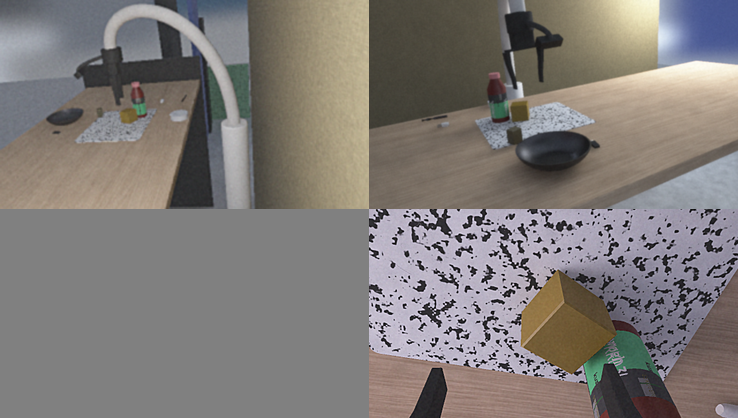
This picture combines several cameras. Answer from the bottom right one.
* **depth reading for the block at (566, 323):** 20 cm.
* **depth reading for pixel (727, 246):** 23 cm.
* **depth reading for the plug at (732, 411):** 32 cm.
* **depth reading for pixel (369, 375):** 28 cm.
